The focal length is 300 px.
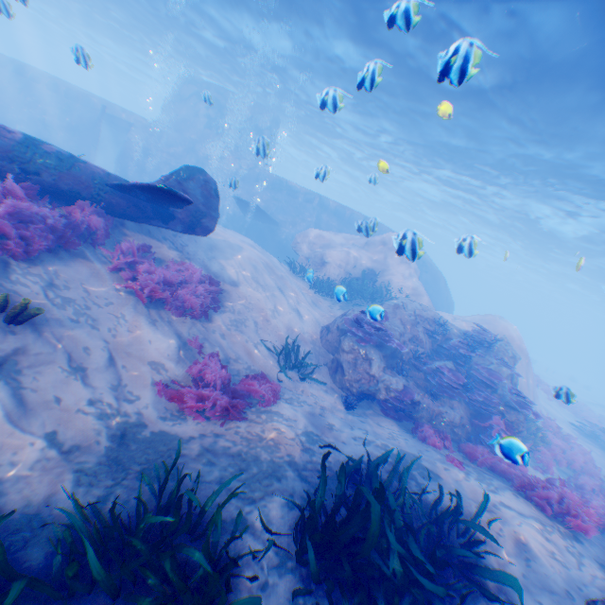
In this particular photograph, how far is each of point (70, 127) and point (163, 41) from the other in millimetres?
11632

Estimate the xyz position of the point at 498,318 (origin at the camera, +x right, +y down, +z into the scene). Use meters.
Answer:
(10.26, 0.82, 15.83)

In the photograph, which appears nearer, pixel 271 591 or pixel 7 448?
pixel 271 591

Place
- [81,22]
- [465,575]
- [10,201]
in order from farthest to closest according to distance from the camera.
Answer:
[81,22] → [10,201] → [465,575]

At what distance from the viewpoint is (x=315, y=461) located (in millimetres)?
5703

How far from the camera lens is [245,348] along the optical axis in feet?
29.7

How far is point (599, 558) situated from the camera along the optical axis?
225 inches

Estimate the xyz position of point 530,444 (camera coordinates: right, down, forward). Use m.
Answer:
(9.10, 5.67, 12.05)

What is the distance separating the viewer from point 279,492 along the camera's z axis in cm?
471

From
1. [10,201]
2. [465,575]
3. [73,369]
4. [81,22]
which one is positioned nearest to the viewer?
[465,575]

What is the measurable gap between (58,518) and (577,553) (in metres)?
8.26

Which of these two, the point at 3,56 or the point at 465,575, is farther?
the point at 3,56

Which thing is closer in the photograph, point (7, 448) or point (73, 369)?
point (7, 448)

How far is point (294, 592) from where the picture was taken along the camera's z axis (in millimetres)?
3373

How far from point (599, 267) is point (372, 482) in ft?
129

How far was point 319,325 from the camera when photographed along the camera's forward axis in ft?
41.9

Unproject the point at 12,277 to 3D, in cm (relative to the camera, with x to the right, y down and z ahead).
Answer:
(-492, -43, 514)

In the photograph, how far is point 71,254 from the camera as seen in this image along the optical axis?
6.43 m

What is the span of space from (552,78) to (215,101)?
22.9 meters

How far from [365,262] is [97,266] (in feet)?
44.3

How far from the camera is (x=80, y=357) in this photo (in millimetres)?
5270

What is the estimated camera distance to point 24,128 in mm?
22016

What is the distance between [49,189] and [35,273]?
2.41 meters
